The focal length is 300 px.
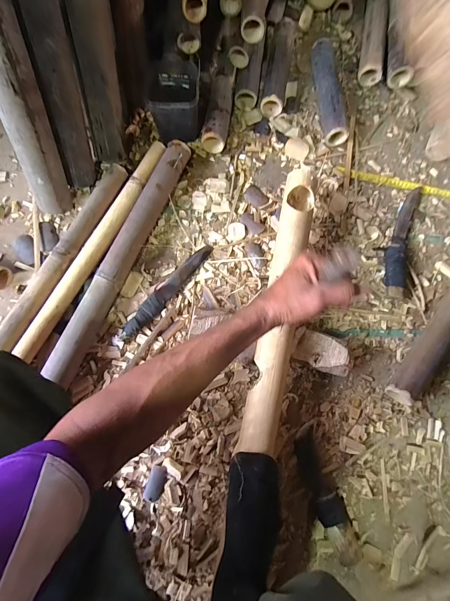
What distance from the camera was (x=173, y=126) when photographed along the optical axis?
674mm

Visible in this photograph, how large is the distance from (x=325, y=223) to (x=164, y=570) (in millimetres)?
770

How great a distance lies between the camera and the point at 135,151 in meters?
0.720

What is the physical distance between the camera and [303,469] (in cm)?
58.7

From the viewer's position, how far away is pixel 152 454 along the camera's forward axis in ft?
1.909

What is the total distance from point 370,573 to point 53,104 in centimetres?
102.8

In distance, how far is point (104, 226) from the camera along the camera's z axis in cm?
63.6

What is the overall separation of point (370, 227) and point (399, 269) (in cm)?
12.2

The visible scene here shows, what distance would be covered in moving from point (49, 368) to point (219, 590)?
44.5cm

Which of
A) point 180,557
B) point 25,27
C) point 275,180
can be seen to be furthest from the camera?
point 275,180

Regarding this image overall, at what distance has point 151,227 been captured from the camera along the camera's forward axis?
664mm

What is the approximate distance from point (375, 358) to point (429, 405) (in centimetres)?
13.9

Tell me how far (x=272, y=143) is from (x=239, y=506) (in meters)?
0.758

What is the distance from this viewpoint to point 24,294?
0.590 metres

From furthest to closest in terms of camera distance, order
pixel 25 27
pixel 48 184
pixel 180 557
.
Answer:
1. pixel 48 184
2. pixel 180 557
3. pixel 25 27

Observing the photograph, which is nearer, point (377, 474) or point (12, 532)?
point (12, 532)

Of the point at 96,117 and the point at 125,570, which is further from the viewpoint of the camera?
the point at 96,117

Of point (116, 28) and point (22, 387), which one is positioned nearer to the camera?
point (22, 387)

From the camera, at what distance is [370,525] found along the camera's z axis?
57.0 cm

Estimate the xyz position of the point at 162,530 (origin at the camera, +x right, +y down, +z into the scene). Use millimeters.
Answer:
(-116, 426, 555)

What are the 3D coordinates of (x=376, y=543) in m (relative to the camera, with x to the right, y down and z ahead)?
(0.284, 0.456, 0.562)

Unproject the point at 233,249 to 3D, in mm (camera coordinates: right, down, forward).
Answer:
(19, -115, 676)

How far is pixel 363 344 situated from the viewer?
64.9 centimetres
